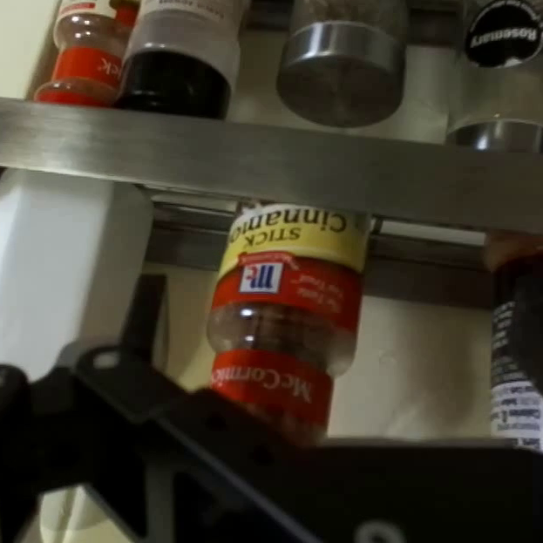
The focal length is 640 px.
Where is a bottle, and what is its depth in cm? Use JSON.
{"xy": [283, 317], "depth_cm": 17.7}
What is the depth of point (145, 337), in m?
0.126
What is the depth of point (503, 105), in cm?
24.3
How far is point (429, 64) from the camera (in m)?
0.301
